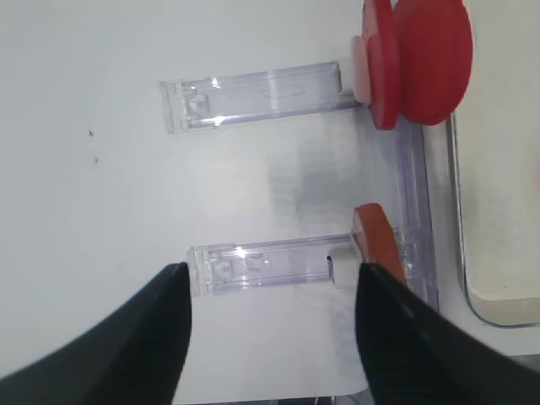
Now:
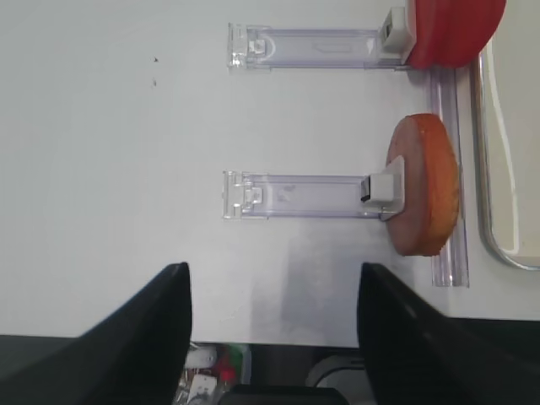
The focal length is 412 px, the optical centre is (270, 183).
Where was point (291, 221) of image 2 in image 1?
[265, 289]
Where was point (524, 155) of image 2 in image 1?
[506, 190]
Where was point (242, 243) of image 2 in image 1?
[220, 316]
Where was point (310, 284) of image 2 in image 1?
[291, 346]
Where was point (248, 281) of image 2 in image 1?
[232, 350]
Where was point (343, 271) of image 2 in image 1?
[322, 331]
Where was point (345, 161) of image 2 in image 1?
[312, 221]
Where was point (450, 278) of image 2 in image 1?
hidden
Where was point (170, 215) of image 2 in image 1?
hidden
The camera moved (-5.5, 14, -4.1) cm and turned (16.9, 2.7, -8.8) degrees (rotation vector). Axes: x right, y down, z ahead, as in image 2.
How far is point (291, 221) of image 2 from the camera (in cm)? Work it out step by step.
Match in image 1: (265, 289)
Lens distortion: small
Corrected for the turn = (265, 289) rotated by (-16.9, -2.7, 8.8) degrees = (215, 430)
Shift in y = 430 − 221 = 209 px
Pixels from centre = 430 − 183 = 247 px
Depth = (focal length × move down − pixels from centre × move ahead) ÷ shift = (412 × 14 − 247 × (-4.1)) ÷ 209 = (5768 − (-1012.7)) ÷ 209 = 6780.7 ÷ 209 = 32.4 cm
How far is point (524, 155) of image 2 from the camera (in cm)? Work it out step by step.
Match in image 1: (506, 190)
Lens distortion: small
Corrected for the turn = (506, 190) rotated by (-16.9, -2.7, 8.8) degrees = (481, 351)
Shift in y = 351 − 155 = 196 px
Pixels from centre = 351 − 183 = 168 px
Depth = (focal length × move down − pixels from centre × move ahead) ÷ shift = (412 × 14 − 168 × (-4.1)) ÷ 196 = (5768 − (-688.8)) ÷ 196 = 6456.8 ÷ 196 = 32.9 cm
